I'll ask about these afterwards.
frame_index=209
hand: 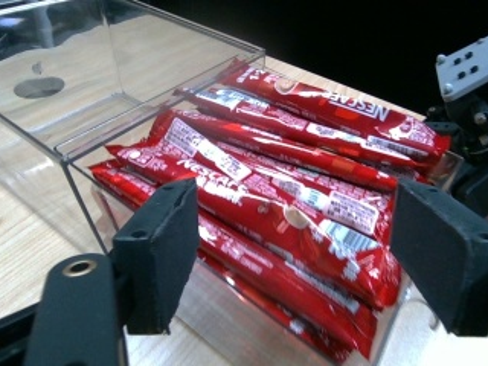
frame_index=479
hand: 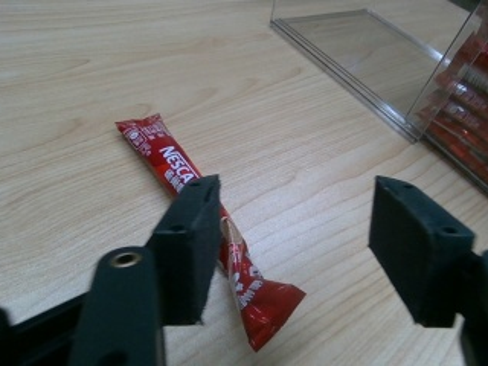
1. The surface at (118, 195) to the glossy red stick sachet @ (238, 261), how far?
Close to 0.072 m.
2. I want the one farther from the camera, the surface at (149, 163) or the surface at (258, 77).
Farther: the surface at (258, 77)
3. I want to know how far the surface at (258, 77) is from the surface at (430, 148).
Close to 0.141 m.
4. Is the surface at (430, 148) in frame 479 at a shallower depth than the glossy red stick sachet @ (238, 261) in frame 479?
no
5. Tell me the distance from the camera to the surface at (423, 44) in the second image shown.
Depth: 0.353 m.
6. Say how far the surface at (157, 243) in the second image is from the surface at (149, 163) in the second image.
Roughly 0.110 m in a straight line.
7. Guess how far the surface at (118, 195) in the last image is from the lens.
About 0.169 m.
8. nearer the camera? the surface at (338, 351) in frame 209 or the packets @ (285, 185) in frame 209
Closer: the surface at (338, 351) in frame 209
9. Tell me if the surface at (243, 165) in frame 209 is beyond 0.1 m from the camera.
yes
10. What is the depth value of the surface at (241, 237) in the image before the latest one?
Somewhere near 0.142 m.
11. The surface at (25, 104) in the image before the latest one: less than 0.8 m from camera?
yes
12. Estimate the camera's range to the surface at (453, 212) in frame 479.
About 0.196 m.
